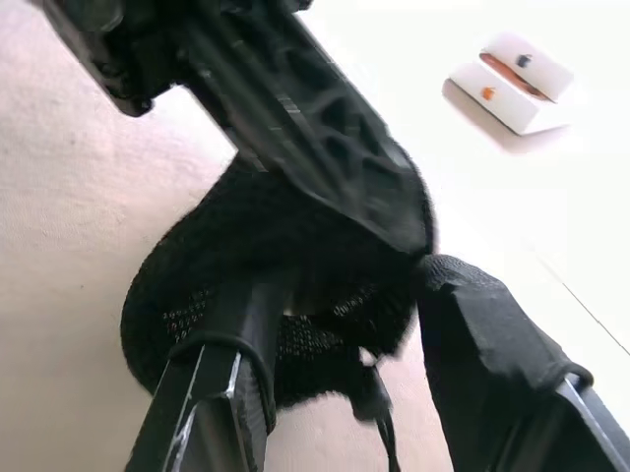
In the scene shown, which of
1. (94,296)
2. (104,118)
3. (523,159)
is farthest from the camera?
(523,159)

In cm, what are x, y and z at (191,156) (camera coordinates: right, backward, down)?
(-5.9, -18.8, -3.9)

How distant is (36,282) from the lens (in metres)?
0.13

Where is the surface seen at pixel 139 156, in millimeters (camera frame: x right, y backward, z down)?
(-80, -179, -37)

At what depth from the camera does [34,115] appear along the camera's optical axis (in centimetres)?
17.6

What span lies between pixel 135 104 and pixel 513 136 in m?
0.29

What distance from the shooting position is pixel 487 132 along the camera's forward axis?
0.962 feet

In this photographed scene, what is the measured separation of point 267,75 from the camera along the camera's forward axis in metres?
0.08

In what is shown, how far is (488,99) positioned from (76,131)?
0.29 metres

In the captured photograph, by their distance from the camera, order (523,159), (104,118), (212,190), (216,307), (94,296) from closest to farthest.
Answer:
(216,307) < (212,190) < (94,296) < (104,118) < (523,159)

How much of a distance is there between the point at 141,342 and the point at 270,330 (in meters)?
0.04

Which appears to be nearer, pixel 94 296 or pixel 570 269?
pixel 94 296

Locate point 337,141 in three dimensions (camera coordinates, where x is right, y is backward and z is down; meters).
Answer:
(0.005, -0.083, -0.020)

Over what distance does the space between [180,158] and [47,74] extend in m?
0.09

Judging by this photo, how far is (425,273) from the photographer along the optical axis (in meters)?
0.08

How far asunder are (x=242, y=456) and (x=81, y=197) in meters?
0.14

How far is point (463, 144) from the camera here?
0.27 metres

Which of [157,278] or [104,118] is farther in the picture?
[104,118]

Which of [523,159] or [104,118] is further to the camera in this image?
[523,159]

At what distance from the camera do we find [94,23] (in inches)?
2.91

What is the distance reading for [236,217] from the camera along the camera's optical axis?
0.286ft

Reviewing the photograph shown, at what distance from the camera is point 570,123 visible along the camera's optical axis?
0.34 metres

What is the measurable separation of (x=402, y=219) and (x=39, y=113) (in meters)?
0.18
